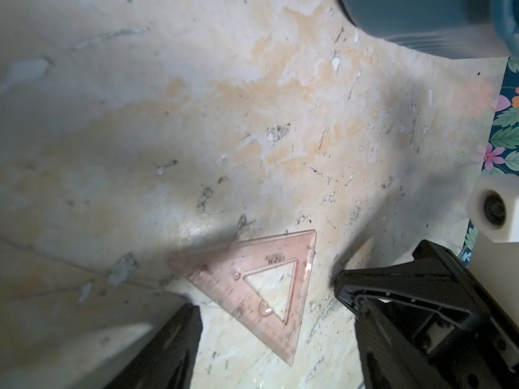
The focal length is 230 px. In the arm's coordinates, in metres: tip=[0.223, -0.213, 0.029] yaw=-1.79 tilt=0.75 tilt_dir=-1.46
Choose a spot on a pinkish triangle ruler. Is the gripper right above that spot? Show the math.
Pinkish triangle ruler: pixel (211, 278)
Where the gripper would land: (251, 284)
Offset right in the image ≈ -0.019 m
Offset up in the image ≈ 0.012 m
Image right, in the arm's axes = (cos(yaw), sin(yaw)) = (cos(-1.79), sin(-1.79)) = (-0.217, -0.976)
Image up, in the arm's axes = (-sin(yaw), cos(yaw)) = (0.976, -0.217)
Move = offset right * image right + offset up * image up = -0.019 * (-0.217, -0.976) + 0.012 * (0.976, -0.217) = (0.016, 0.016) m
Target = tip + move = (0.223, -0.213) + (0.016, 0.016) = (0.239, -0.197) m
Length of the move = sqrt(0.016^2 + 0.016^2) = 0.023 m
Lined up (within 0.02 m)? 0.023 >= 0.02, so no
